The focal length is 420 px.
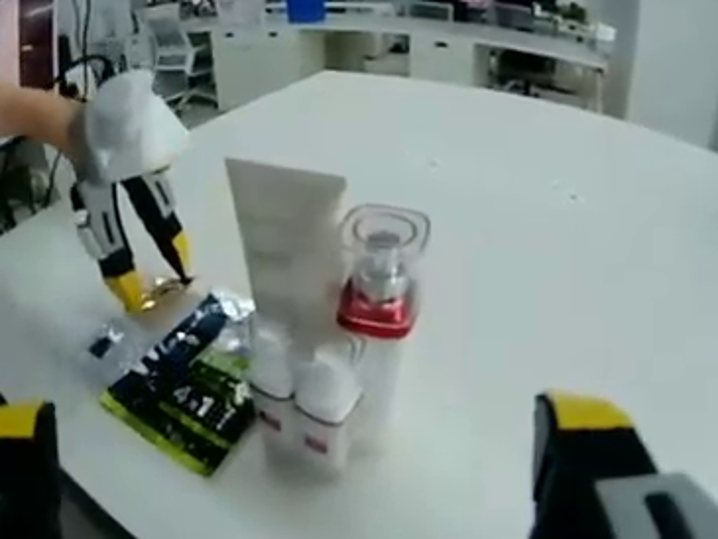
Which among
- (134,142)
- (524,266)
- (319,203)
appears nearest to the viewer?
(319,203)

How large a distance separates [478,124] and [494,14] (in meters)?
3.132

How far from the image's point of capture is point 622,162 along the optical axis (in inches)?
26.73

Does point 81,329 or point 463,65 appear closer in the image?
point 81,329

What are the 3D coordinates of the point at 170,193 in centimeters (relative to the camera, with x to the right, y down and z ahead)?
(-17.2, -6.8, 34.6)

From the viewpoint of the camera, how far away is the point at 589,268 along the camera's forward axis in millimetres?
421

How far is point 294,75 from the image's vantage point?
259.8cm

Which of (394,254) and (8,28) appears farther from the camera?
(8,28)

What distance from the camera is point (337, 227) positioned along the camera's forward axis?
18.2cm

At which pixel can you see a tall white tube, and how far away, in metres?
(286, 252), 0.194 metres

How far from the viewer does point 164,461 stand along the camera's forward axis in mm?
239

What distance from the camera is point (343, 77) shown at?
1.097 meters

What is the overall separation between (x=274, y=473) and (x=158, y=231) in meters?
0.241

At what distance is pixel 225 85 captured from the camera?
282.7 centimetres

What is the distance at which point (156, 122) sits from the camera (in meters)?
0.250

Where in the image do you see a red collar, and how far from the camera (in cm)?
[376,311], 19.1 cm

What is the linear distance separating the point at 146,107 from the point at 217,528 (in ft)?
0.924

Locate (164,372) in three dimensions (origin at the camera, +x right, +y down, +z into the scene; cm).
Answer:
(-15.1, 8.7, 29.8)

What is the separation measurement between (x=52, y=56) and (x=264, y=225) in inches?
22.81
